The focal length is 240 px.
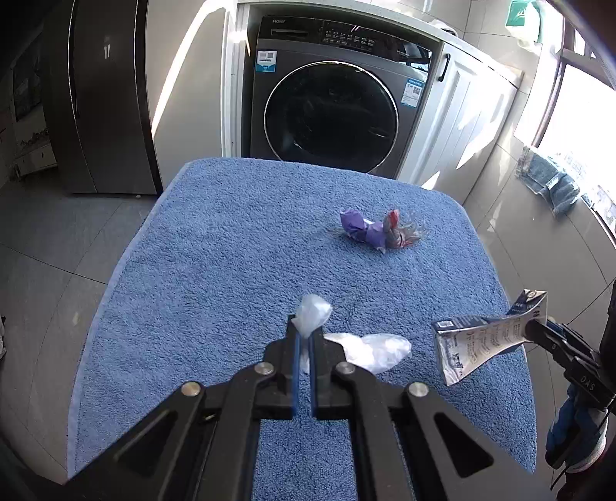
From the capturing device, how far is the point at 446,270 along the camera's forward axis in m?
0.305

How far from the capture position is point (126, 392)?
0.484ft

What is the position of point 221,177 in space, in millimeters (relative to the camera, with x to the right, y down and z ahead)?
(-146, -143, 377)

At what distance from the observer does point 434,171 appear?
34.19 inches

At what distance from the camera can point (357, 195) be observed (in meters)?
0.387

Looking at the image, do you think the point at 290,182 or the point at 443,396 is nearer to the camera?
the point at 443,396

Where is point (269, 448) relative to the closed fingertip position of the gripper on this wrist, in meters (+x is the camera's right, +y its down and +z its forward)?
(-0.029, 0.121, 0.018)

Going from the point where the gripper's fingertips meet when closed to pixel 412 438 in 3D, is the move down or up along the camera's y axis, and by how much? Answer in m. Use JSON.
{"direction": "down", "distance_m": 0.020}

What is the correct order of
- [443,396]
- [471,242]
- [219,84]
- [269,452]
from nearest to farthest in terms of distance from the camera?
[269,452], [443,396], [471,242], [219,84]

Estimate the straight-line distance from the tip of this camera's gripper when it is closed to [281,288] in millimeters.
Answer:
126

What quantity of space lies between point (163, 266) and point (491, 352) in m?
0.362

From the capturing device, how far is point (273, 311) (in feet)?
0.766

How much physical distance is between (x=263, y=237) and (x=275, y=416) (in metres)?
0.250

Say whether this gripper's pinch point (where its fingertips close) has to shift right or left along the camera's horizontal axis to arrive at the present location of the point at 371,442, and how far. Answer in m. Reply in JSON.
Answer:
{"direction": "right", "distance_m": 0.017}

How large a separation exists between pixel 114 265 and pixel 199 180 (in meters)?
0.760

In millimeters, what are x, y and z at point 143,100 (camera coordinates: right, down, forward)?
(-638, -625, 605)

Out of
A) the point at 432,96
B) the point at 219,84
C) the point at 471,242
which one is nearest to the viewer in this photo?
the point at 471,242

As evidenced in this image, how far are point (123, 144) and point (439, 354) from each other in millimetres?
1276

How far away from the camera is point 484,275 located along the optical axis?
311 mm

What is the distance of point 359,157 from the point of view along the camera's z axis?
81.7 centimetres

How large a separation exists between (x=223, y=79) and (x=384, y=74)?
0.530 meters

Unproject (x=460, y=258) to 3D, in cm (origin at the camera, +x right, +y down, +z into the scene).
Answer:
(25.6, -0.3, 32.8)

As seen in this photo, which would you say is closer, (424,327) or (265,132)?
(424,327)

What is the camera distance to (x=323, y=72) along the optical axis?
0.585 metres

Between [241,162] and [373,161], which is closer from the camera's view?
[241,162]

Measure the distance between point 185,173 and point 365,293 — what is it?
36.5 centimetres

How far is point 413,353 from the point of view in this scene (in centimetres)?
22.1
